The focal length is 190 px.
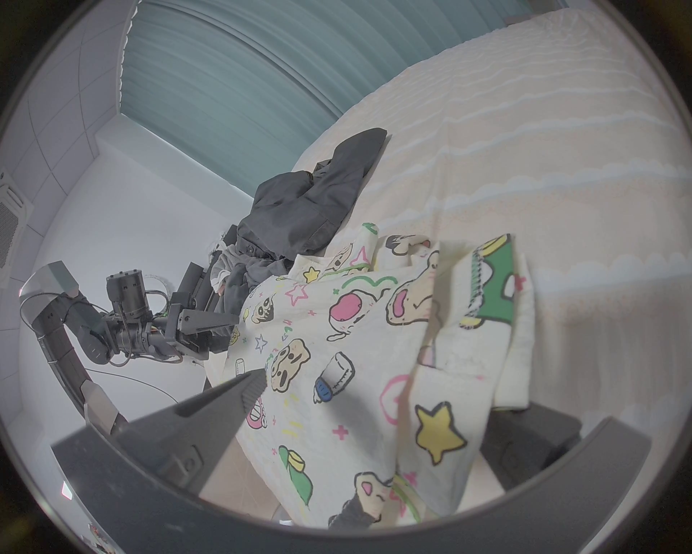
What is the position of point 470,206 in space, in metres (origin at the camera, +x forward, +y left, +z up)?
(0.127, -0.100, 0.057)

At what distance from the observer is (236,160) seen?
66.09 inches

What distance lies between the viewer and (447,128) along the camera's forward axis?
0.188 meters

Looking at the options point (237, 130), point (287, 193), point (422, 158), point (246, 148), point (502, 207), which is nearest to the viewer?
point (502, 207)

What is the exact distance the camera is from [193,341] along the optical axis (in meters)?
0.200

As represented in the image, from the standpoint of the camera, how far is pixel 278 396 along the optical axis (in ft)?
0.434

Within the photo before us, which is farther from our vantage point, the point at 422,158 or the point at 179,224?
the point at 179,224

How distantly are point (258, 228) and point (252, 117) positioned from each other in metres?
1.780

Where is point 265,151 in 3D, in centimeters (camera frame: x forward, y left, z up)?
(157.6, 81.3, 126.6)

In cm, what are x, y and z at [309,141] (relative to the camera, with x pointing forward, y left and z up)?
(143.8, 32.5, 122.3)

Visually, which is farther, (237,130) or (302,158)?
(237,130)

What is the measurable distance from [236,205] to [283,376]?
2.537 metres

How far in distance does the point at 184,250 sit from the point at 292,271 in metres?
2.368

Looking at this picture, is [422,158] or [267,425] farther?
[422,158]

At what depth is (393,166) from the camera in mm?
236

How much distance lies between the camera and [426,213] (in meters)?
0.158

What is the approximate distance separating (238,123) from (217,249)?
1383 mm

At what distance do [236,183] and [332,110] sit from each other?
5.046 feet

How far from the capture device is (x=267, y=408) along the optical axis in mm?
141

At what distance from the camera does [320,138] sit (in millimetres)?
1027

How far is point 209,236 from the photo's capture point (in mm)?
1910

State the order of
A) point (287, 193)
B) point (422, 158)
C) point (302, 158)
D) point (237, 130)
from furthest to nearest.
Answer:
point (237, 130) > point (302, 158) > point (287, 193) > point (422, 158)

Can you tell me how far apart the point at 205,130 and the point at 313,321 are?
7.879ft
